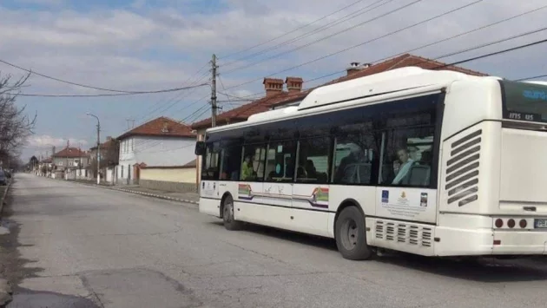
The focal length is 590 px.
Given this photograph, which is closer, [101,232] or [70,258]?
[70,258]

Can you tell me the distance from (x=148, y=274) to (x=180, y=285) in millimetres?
1079

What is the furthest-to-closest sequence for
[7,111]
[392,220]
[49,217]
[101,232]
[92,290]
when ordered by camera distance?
[7,111], [49,217], [101,232], [392,220], [92,290]

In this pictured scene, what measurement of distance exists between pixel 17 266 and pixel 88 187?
4902cm

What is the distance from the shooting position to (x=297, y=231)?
508 inches

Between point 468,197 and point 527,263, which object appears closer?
point 468,197

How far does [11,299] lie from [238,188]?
859 centimetres

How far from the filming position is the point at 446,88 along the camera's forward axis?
29.9 ft

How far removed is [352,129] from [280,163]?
289 cm

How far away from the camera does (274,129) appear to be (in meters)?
14.1

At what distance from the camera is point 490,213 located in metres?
8.34

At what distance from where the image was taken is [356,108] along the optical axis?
1114cm

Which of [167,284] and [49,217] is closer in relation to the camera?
[167,284]

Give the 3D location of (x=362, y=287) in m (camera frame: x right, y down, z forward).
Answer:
(1.25, 1.87, 8.31)

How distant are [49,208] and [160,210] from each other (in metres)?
5.21

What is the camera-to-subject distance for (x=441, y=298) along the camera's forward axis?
761 cm

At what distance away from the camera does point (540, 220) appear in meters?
8.79

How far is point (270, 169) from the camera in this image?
14.2 m

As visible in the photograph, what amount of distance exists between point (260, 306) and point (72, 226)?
11.9 meters

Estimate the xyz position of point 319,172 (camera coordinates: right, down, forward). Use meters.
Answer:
(0.93, 0.37, 12.12)

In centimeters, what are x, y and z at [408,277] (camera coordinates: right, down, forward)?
(211, 193, 927)

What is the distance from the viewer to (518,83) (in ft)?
28.7

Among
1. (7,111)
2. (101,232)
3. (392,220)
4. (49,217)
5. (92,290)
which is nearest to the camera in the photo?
(92,290)
